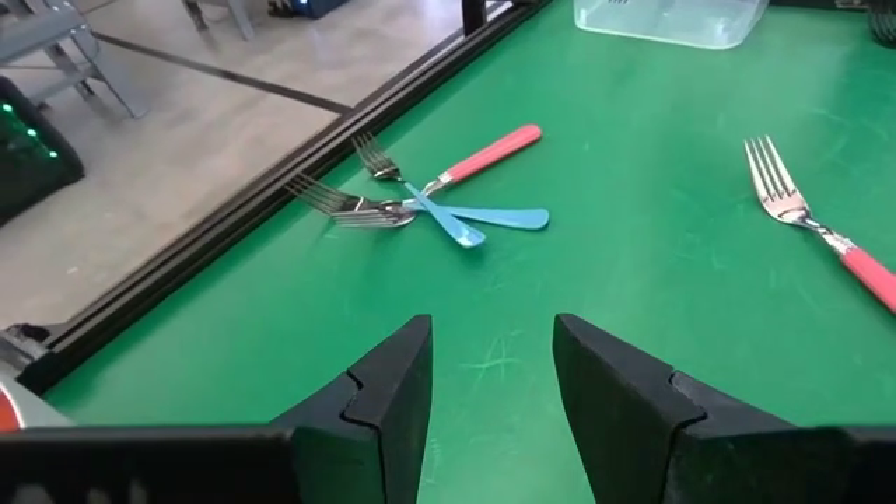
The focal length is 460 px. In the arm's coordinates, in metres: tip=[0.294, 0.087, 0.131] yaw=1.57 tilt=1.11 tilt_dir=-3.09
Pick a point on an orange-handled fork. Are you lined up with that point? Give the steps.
Orange-handled fork: pixel (786, 205)
Spot straight below the gripper: (511, 502)
Error right in the picture ≈ 0.202 m
Error up in the picture ≈ 0.172 m
Picture right, in the arm's axes = (cos(yaw), sin(yaw)) = (cos(1.57), sin(1.57)) = (0.001, 1.000)
Picture up, in the arm's axes = (-sin(yaw), cos(yaw)) = (-1.000, 0.001)
Move = error right × picture right + error up × picture up = 0.202 × (0.001, 1.000) + 0.172 × (-1.000, 0.001) = (-0.172, 0.202) m
New position = tip + move = (0.294, 0.087) + (-0.172, 0.202) = (0.122, 0.289) m
Distance to move = √((-0.172)² + 0.202²) = 0.265 m
Lined up (within 0.02 m)? 0.265 ≥ 0.02, so no
